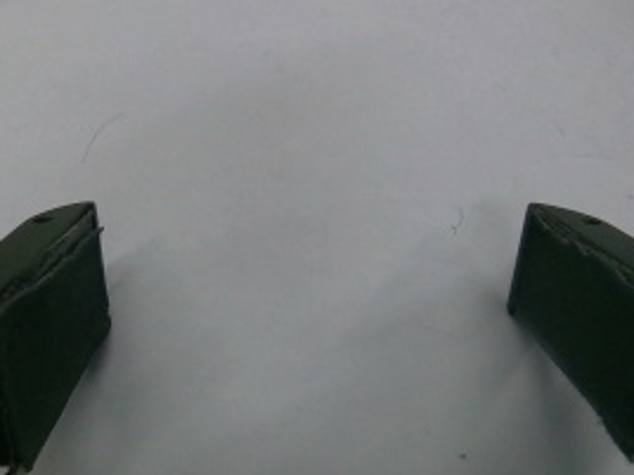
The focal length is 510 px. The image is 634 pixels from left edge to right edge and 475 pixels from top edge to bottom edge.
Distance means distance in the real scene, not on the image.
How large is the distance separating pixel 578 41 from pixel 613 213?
53 mm

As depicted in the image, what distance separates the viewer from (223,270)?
0.342ft

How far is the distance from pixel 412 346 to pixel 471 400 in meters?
0.014

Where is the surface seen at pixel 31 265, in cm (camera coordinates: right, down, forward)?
(-3.8, 0.4, 6.5)

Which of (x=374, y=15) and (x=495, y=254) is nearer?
(x=495, y=254)

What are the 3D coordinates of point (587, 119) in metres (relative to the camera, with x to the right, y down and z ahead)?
(0.066, -0.029, 0.131)

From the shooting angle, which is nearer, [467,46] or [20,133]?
[20,133]

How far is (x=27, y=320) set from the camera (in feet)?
0.204

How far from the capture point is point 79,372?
0.254 feet

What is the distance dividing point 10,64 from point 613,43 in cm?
15.8

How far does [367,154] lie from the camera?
12.0 centimetres

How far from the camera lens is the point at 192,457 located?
0.088m

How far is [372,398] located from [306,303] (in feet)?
0.072

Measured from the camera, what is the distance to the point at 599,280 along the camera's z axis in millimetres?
72

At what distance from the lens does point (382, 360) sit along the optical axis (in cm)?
10.0

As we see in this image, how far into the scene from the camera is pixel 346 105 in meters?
0.126

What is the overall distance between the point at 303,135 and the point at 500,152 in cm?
4.6

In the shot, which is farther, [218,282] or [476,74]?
[476,74]

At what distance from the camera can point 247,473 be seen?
88mm

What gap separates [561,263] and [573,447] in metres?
0.040

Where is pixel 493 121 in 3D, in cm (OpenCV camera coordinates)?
(4.2, -2.8, 12.8)

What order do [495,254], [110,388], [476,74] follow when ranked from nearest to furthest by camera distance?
1. [110,388]
2. [495,254]
3. [476,74]

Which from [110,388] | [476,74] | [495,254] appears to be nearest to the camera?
[110,388]
